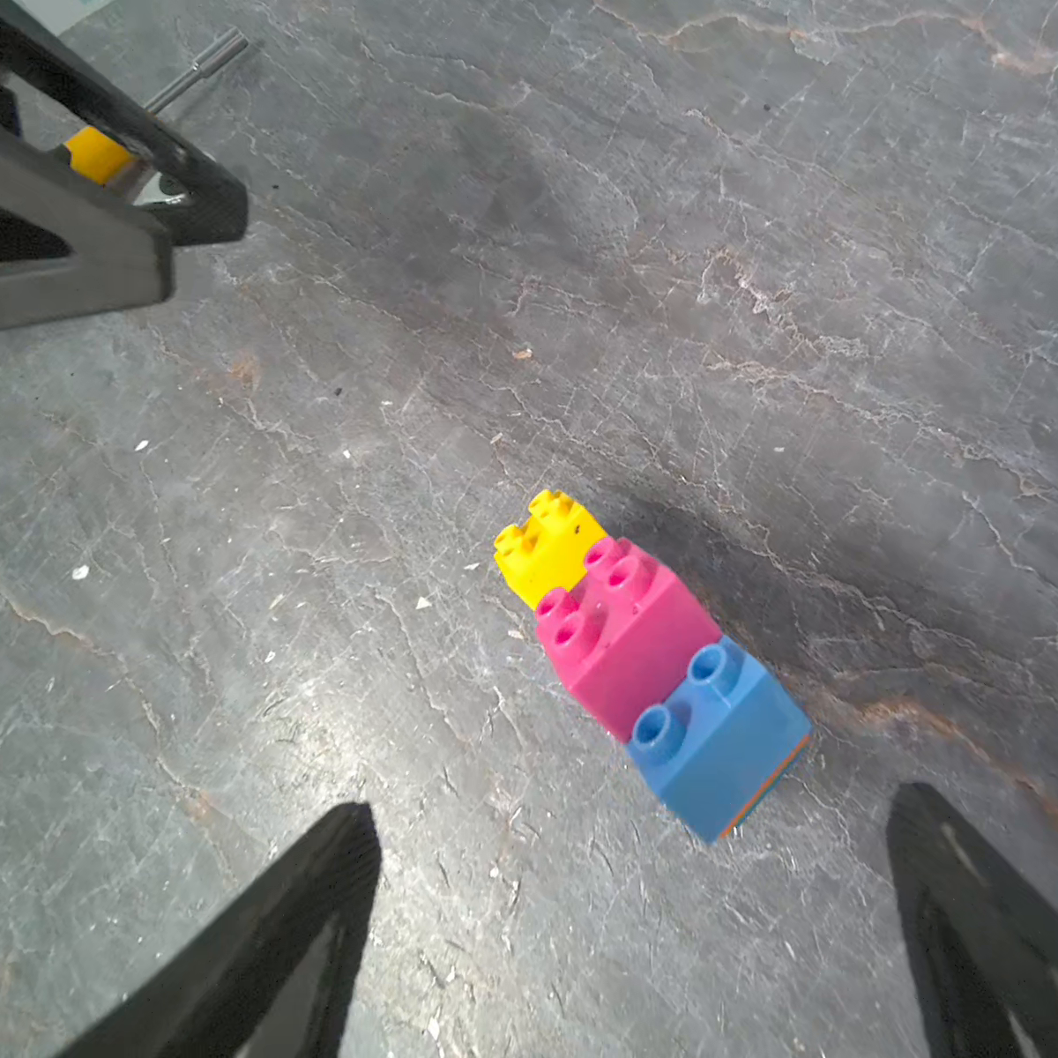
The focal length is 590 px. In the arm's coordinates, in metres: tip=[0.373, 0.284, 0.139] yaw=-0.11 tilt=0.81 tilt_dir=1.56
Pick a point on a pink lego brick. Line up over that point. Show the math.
Pink lego brick: pixel (623, 629)
Where the gripper would land: (659, 788)
Gap right in the image ≈ -0.002 m
Gap up in the image ≈ 0.035 m
Image right, in the arm's axes = (cos(yaw), sin(yaw)) = (cos(-0.11), sin(-0.11)) = (0.994, -0.110)
Image up, in the arm's axes = (-sin(yaw), cos(yaw)) = (0.110, 0.994)
Move = gap right * image right + gap up * image up = -0.002 * (0.994, -0.110) + 0.035 * (0.110, 0.994) = (0.002, 0.035) m
Target = tip + move = (0.373, 0.284) + (0.002, 0.035) = (0.375, 0.319) m
Distance to move = sqrt(0.002^2 + 0.035^2) = 0.035 m
Lined up before the move (within 0.02 m)? 0.035 >= 0.02, so no
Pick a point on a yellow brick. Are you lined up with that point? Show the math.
Yellow brick: pixel (540, 548)
Where the gripper would land: (659, 788)
Gap right in the image ≈ -0.031 m
Gap up in the image ≈ 0.066 m
Image right, in the arm's axes = (cos(yaw), sin(yaw)) = (cos(-0.11), sin(-0.11)) = (0.994, -0.110)
Image up, in the arm's axes = (-sin(yaw), cos(yaw)) = (0.110, 0.994)
Move = gap right * image right + gap up * image up = -0.031 * (0.994, -0.110) + 0.066 * (0.110, 0.994) = (-0.024, 0.069) m
Target = tip + move = (0.373, 0.284) + (-0.024, 0.069) = (0.349, 0.353) m
Distance to move = sqrt((-0.024)^2 + 0.069^2) = 0.073 m
Lined up (within 0.02 m)? 0.073 >= 0.02, so no
